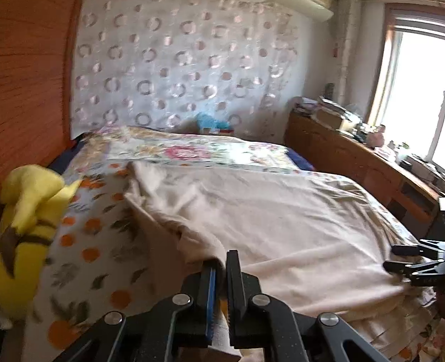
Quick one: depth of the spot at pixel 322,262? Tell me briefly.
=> Approximately 25 cm.
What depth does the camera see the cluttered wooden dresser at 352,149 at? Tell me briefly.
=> Roughly 154 cm from the viewpoint.
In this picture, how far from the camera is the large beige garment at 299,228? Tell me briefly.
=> The large beige garment at 299,228 sits about 31 cm away.
